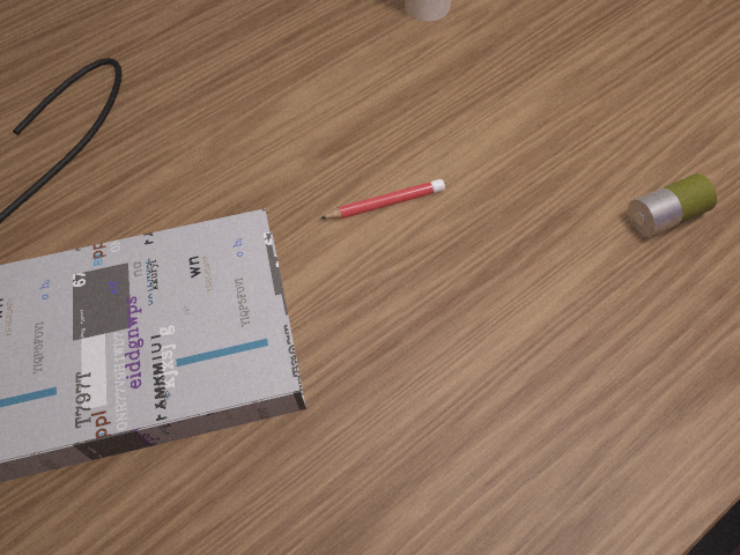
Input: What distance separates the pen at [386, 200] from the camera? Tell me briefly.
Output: Maybe 581 millimetres.
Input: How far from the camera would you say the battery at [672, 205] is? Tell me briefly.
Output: Depth: 537 millimetres.
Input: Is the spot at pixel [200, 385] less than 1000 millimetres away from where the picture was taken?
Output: yes
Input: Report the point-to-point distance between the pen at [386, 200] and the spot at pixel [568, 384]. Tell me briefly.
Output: Looks like 214 millimetres.
